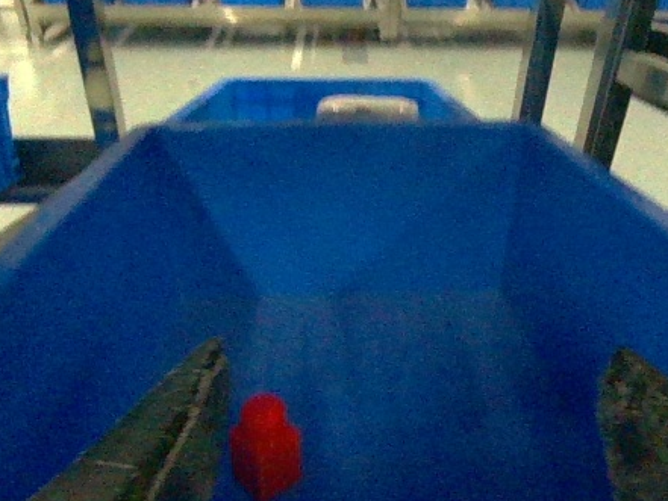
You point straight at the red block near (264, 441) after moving 0.065 m to the left and 0.209 m down.
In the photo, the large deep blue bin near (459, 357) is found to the right of the gripper.
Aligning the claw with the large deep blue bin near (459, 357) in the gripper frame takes 0.070 m to the right and 0.278 m down.
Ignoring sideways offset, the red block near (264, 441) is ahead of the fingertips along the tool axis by 0.156 m.
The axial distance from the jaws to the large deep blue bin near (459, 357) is 0.301 m.
